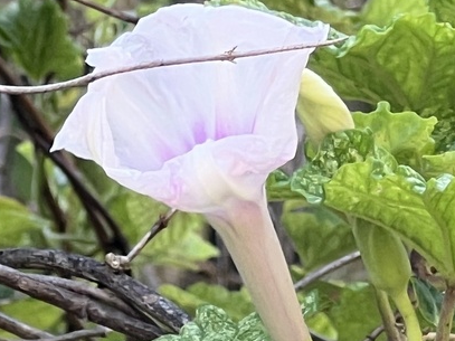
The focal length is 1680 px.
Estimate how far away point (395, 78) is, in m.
0.353
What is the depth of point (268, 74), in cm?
30.7
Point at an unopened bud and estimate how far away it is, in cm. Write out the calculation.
Pixel: (321, 107)
Endpoints: (304, 72), (332, 133)
Size in pixels = √((332 − 304)² + (133 − 72)²) = 67 px
True size ≈ 1.3 cm
Distance from the camera = focal length × true size ÷ size in pixels = 1680 × 1.3 ÷ 67 = 32.6 cm
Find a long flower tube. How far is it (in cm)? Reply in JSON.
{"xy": [218, 154], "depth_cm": 30.4}
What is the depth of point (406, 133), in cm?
32.5
